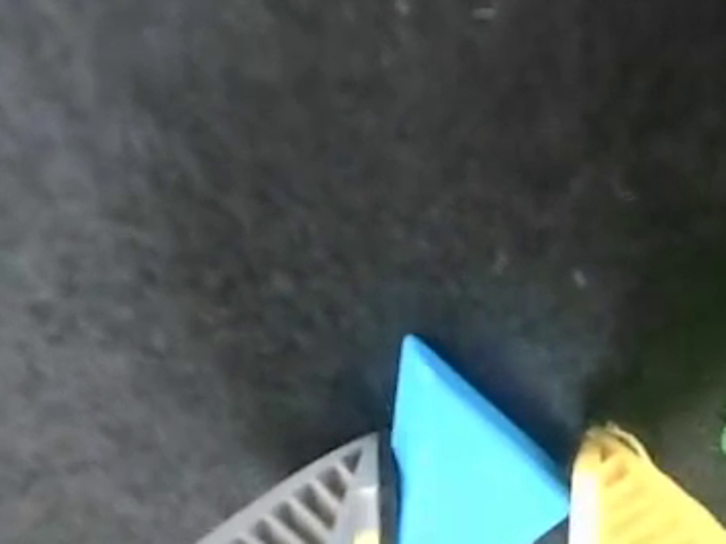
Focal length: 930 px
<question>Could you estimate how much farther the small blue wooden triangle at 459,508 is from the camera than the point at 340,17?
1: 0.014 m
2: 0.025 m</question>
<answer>2</answer>
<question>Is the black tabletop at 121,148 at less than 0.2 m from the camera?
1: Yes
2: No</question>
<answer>1</answer>
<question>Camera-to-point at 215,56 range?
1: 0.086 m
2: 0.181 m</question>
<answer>1</answer>
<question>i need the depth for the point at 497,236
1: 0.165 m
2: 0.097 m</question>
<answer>2</answer>
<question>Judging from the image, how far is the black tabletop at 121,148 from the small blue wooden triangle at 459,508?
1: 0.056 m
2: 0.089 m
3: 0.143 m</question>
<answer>1</answer>
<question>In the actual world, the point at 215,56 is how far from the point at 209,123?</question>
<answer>0.006 m.</answer>
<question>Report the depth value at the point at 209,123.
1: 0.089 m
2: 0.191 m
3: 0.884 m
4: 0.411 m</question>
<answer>1</answer>
